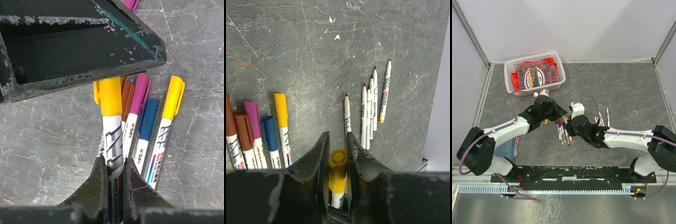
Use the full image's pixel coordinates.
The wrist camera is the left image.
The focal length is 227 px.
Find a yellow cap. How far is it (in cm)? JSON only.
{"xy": [110, 95], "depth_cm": 10.8}
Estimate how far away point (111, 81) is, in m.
0.107
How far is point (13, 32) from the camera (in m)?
0.075
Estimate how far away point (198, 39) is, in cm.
22.2
